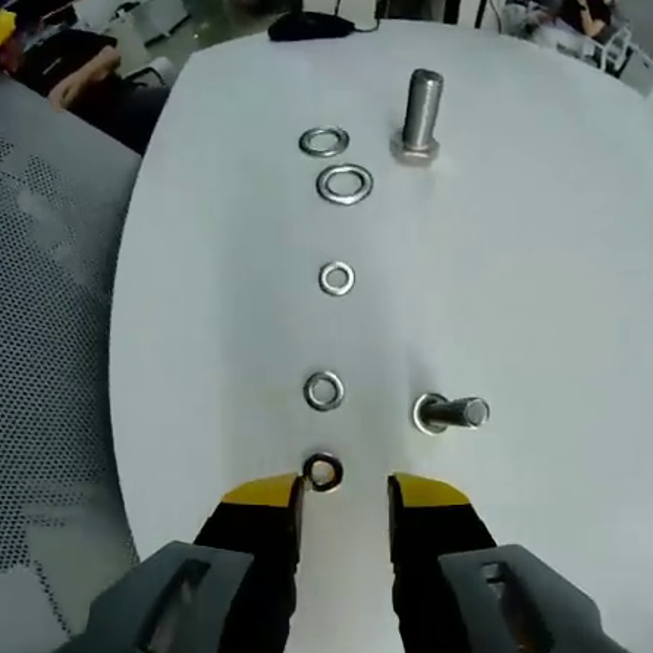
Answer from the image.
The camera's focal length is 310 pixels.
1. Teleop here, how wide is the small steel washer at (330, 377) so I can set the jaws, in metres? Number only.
0.019
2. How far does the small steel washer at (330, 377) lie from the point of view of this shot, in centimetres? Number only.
15.0
